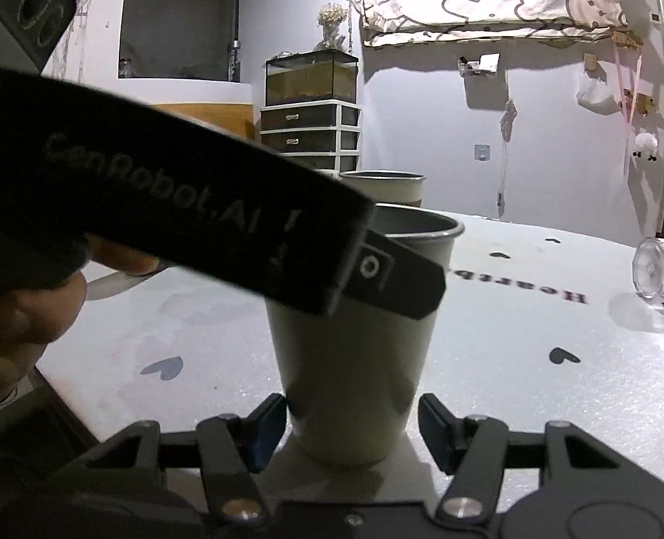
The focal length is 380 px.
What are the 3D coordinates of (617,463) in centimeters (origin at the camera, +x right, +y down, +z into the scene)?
(6.0, 4.0, 5.4)

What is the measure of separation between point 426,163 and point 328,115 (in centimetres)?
38.8

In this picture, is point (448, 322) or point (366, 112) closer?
point (448, 322)

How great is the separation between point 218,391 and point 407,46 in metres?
1.363

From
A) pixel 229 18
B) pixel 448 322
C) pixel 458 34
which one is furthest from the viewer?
pixel 229 18

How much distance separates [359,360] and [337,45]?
146.8 cm

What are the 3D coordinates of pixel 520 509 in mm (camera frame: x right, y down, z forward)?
(31, 39, 46)

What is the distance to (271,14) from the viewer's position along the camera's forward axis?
1.407 m

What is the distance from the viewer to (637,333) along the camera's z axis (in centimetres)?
24.4

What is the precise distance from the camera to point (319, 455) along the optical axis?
0.146m

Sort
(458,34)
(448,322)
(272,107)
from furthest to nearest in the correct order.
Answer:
1. (272,107)
2. (458,34)
3. (448,322)

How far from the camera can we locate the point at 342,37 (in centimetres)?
126.8

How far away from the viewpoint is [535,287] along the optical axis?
0.346 m

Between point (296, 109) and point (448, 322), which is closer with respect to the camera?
point (448, 322)

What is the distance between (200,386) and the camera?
0.208 m

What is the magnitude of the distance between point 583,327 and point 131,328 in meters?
0.379

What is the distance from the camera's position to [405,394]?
0.131 metres

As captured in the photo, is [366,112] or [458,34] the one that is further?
[366,112]

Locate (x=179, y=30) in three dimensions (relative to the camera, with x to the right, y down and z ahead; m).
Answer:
(-0.648, -1.018, 1.245)

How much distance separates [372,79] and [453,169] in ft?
1.516

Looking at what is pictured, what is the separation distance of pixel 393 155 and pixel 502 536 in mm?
1407

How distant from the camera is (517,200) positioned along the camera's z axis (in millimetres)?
1157

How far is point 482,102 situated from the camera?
1.119 m
